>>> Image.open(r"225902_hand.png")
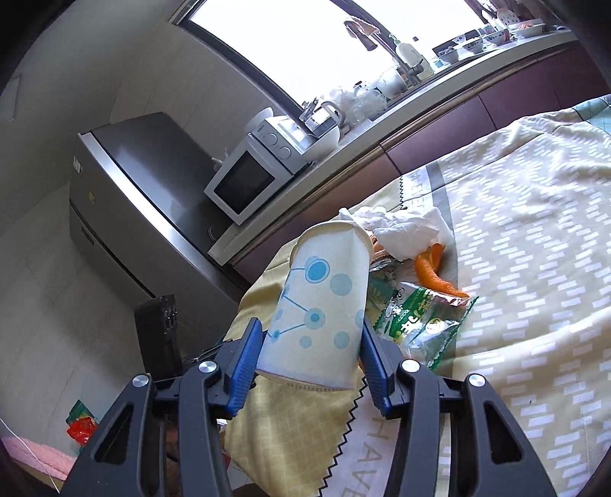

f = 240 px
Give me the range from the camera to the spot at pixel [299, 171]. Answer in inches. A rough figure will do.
34
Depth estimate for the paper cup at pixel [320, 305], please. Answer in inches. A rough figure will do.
4
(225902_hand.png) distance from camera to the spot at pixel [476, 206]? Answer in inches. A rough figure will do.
8
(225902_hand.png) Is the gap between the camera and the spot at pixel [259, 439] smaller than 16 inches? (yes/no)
Yes.
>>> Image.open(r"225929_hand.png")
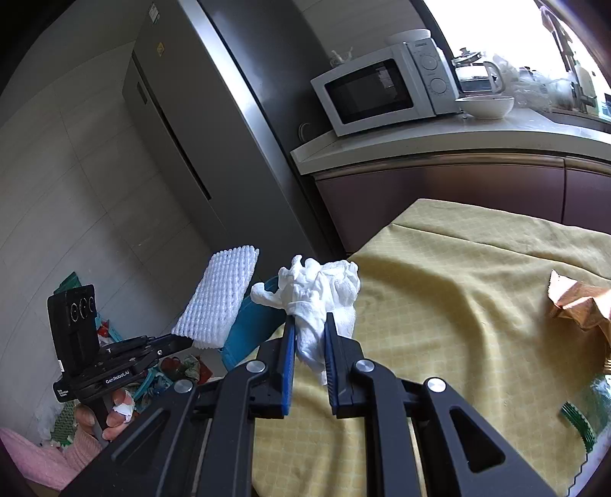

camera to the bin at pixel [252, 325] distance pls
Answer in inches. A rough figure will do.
19
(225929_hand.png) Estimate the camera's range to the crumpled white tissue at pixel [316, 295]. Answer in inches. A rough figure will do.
5
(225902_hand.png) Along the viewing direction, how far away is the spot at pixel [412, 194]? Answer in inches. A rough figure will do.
12
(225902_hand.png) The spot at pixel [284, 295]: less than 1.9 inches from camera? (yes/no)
No.
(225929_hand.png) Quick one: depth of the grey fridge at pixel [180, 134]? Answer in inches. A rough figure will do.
31
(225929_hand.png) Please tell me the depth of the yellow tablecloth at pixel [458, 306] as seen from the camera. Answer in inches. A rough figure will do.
7
